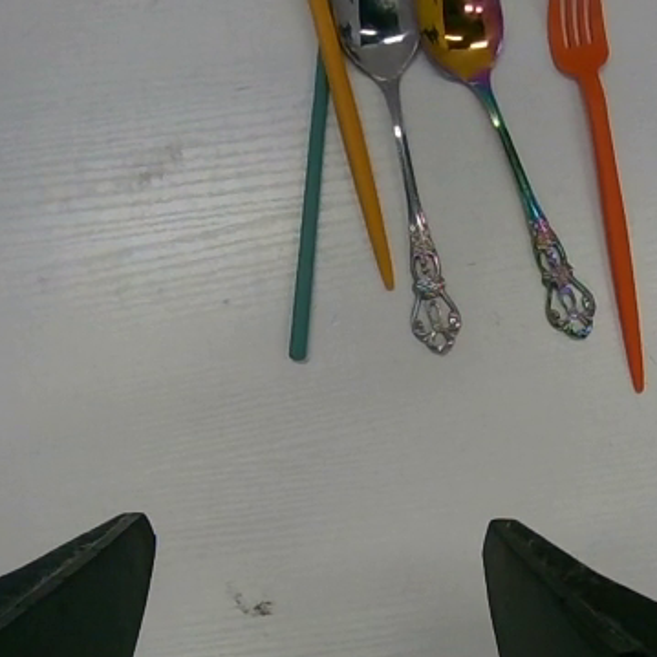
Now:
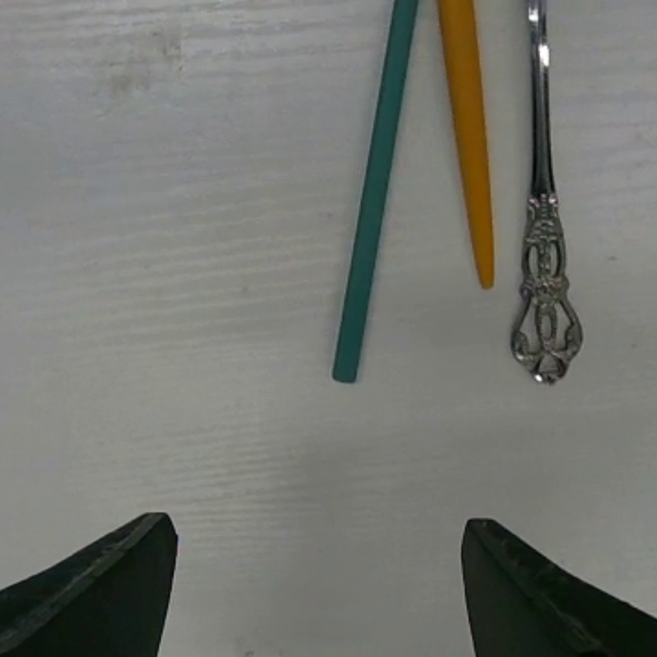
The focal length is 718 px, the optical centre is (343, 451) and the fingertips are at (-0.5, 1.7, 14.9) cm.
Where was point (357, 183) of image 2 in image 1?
[297, 229]
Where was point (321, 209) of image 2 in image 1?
[273, 248]
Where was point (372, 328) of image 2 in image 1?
[315, 321]
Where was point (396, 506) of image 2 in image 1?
[346, 454]
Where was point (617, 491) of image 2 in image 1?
[507, 432]
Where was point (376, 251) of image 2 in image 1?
[313, 270]
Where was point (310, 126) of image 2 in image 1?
[264, 196]
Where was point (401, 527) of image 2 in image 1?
[353, 473]
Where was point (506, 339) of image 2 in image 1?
[408, 324]
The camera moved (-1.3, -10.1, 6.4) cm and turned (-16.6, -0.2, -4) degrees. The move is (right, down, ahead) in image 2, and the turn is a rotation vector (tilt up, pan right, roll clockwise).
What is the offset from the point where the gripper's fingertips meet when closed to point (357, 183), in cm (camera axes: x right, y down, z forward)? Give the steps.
Match in image 1: (297, 229)
Lens distortion: small
Corrected for the turn = (297, 229) rotated by (16.6, 0.2, 4) degrees = (319, -32)
Parallax in y = -32 − 183 = -215 px
Pixels from centre = -32 − 451 = -483 px
Depth = (focal length × move down − pixels from centre × move ahead) ÷ parallax = (718 × (-10.1) − (-483) × 6.4) ÷ (-215) = (-7251.8 − (-3091.2)) ÷ (-215) = -4160.6 ÷ (-215) = 19.4 cm
Right of the camera = (x − centre x) × depth ÷ focal length = (357 − 343) × 19.4 ÷ 718 = 0.4 cm
Down from the camera = (y − centre y) × depth ÷ focal length = (183 − 451) × 19.4 ÷ 718 = -7.2 cm
Offset = (right, down, depth) − fingertips = (0.4, -7.2, 19.4) − (-0.5, 1.7, 14.9) = (0.9, -8.9, 4.5) cm
If I closed now, would that point be between the fingertips? no
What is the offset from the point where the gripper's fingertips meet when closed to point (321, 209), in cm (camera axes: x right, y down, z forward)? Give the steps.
Match in image 1: (273, 248)
Lens distortion: small
Corrected for the turn = (273, 248) rotated by (16.6, 0.2, 4) degrees = (290, -9)
Parallax in y = -9 − 209 = -218 px
Pixels from centre = -9 − 451 = -460 px
Depth = (focal length × move down − pixels from centre × move ahead) ÷ parallax = (718 × (-10.1) − (-460) × 6.4) ÷ (-218) = (-7251.8 − (-2944)) ÷ (-218) = -4307.8 ÷ (-218) = 19.8 cm
Right of the camera = (x − centre x) × depth ÷ focal length = (321 − 343) × 19.8 ÷ 718 = -0.6 cm
Down from the camera = (y − centre y) × depth ÷ focal length = (209 − 451) × 19.8 ÷ 718 = -6.7 cm
Offset = (right, down, depth) − fingertips = (-0.6, -6.7, 19.8) − (-0.5, 1.7, 14.9) = (-0.1, -8.4, 4.9) cm
If I closed now, would that point be between the fingertips? no
